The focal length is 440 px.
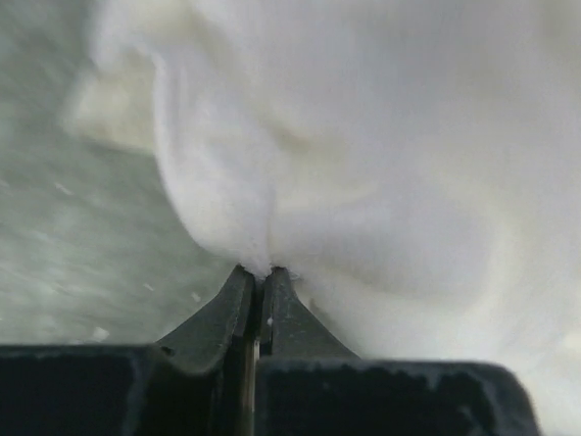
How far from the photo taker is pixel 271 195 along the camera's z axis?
0.20 metres

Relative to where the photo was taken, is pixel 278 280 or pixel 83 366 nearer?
pixel 83 366

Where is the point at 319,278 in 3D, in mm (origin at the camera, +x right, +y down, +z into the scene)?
(13, 27, 198)

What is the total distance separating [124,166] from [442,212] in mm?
147

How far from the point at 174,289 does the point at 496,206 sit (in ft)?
0.53

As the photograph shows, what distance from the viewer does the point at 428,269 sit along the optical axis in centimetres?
20.6

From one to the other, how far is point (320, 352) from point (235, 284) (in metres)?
0.05

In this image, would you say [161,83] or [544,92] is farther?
[544,92]

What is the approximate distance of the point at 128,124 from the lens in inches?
7.45

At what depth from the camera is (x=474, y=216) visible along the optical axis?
21.2 centimetres

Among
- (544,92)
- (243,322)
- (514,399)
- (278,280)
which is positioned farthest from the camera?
(544,92)

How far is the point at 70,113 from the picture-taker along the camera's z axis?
0.18 metres

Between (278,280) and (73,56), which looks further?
(73,56)

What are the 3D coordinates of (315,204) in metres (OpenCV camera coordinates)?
(0.011, -0.006, 0.196)

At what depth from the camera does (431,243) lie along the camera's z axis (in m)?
0.20

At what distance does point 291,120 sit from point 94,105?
0.277ft

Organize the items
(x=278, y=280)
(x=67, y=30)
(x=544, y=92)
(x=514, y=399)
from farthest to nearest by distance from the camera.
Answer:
1. (x=544, y=92)
2. (x=67, y=30)
3. (x=278, y=280)
4. (x=514, y=399)

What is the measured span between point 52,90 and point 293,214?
0.374ft

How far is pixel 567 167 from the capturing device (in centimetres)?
21.8

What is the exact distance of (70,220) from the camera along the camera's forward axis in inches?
7.62

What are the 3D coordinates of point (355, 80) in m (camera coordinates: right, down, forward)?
(0.029, -0.061, 0.196)

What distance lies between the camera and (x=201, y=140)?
0.625 feet

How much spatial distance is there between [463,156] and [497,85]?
3.7 centimetres
